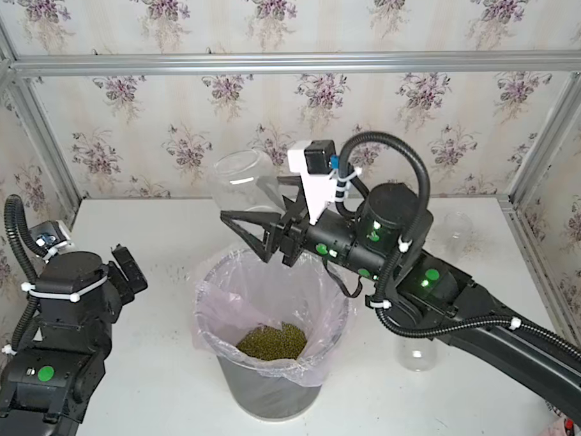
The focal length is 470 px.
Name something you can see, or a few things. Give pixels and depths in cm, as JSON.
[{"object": "green mung beans pile", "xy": [283, 341], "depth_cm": 92.5}]
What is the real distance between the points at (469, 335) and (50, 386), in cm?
42.5
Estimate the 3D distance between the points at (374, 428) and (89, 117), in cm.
91.4
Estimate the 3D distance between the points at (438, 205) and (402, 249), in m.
0.848
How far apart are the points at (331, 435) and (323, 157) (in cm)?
57.1
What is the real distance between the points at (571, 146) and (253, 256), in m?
0.814
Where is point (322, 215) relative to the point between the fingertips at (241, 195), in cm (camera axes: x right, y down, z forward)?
10.0, 2.8, -4.4
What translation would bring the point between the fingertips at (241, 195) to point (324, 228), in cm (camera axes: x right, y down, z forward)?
10.2, 4.4, -4.9
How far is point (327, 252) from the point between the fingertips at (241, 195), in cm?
13.5
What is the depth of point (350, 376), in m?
0.923
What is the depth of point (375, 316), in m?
0.519
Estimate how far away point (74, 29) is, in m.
0.930
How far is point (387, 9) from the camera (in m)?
0.929
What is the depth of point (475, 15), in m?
0.931
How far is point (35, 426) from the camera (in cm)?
43.7
